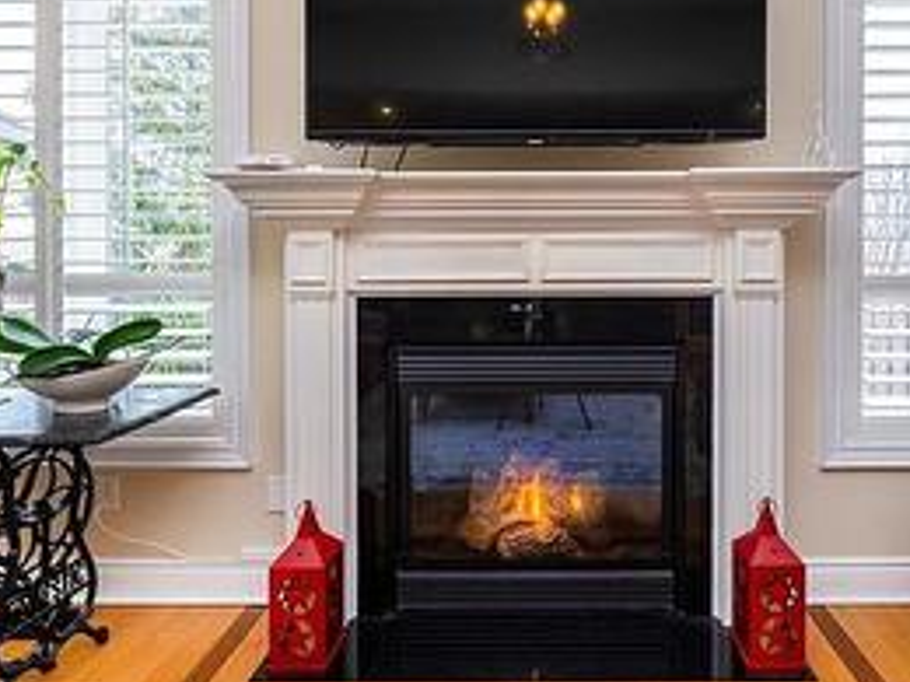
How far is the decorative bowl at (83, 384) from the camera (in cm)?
237.9
